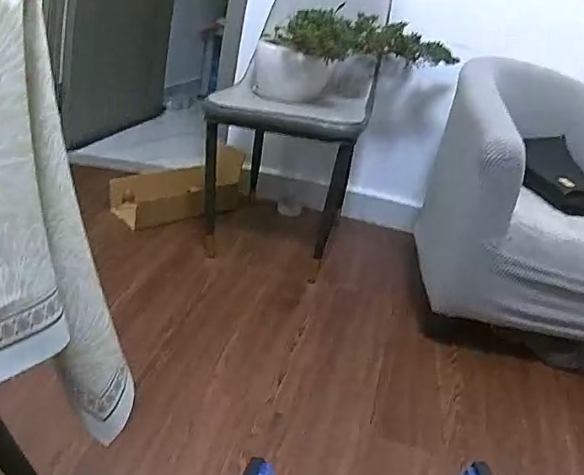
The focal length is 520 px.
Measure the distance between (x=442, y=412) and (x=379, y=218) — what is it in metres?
0.894

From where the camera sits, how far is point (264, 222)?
1.685 metres

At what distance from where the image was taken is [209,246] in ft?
4.753

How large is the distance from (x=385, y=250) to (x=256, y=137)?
0.555 meters

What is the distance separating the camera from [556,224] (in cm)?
105.4

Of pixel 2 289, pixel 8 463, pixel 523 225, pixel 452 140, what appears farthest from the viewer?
pixel 452 140

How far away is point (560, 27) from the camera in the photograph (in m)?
1.369

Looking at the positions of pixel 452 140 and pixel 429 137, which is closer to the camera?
pixel 452 140

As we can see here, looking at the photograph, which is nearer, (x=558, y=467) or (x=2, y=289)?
(x=2, y=289)

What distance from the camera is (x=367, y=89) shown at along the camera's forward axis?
1.469 meters

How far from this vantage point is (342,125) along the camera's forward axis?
48.26 inches

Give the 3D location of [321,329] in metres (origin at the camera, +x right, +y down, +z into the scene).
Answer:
(0.069, 0.215, 1.205)

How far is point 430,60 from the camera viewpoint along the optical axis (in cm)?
136.2

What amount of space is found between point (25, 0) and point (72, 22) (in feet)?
6.336

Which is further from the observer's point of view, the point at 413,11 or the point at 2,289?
the point at 413,11

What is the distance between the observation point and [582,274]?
1014 mm

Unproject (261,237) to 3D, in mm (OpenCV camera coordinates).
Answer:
(-93, -1, 1590)

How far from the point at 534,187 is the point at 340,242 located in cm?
63.1

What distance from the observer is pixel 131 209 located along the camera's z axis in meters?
1.550

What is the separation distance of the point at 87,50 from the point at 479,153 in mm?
1827

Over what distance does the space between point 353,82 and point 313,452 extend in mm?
1053

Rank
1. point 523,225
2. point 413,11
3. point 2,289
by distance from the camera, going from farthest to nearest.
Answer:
point 413,11, point 523,225, point 2,289

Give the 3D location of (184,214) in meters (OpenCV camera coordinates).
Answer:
(-0.340, -0.079, 1.619)
